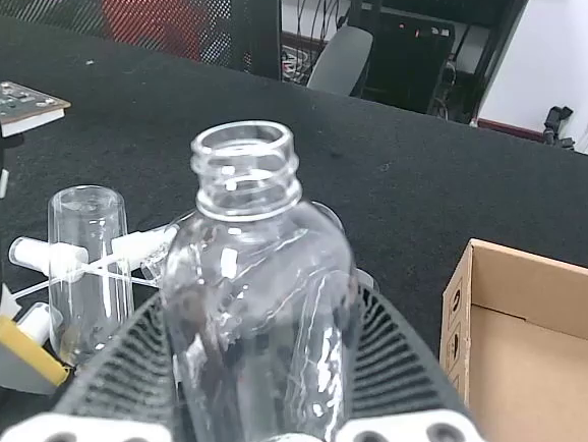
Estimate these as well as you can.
Q1. Find the distance between the surface at 392,243 and the surface at 156,141. Tell me briefly.
A1. The distance is about 21.7 centimeters.

Q2. camera to the surface at 433,256 distance pls
Tell me briefly.
A2. The depth is 31.1 centimeters.

Q3. Say whether the surface at 307,133 sits closer to the lens than the surface at 21,229 does. (yes/no)
A3. no

Q4. Find the depth of the surface at 156,141. Tell me briefly.
A4. Its depth is about 39.2 centimeters.

